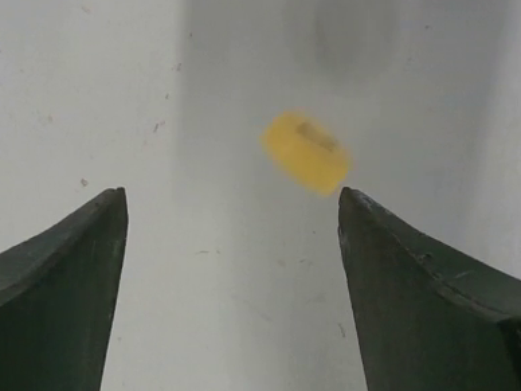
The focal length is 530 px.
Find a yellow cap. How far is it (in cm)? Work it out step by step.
Position in the image: (297, 141)
Edge pixels: (287, 171), (327, 131)
Size in pixels = sqrt((327 - 287)**2 + (171 - 131)**2) = 57 px
Actual size ~ 2.4 cm
Distance from the camera = focal length * actual size / size in pixels = 530 * 2.4 / 57 = 22.3 cm
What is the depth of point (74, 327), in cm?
10.4
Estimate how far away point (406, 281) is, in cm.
9.2
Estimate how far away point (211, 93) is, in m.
0.226
